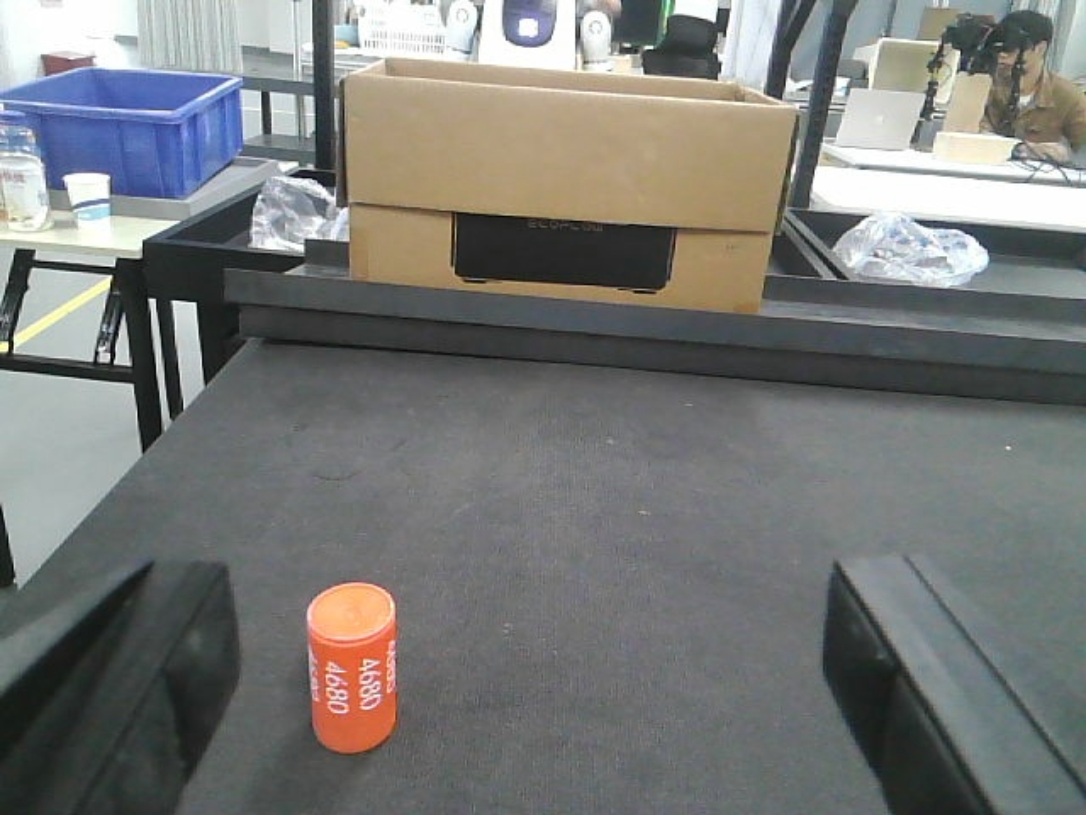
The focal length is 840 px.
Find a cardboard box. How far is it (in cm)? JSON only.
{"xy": [570, 185], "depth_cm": 87.5}
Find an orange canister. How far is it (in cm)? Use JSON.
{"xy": [352, 615], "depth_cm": 44.1}
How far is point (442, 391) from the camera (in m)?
0.86
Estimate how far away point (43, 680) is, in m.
0.08
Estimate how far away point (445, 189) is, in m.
0.87
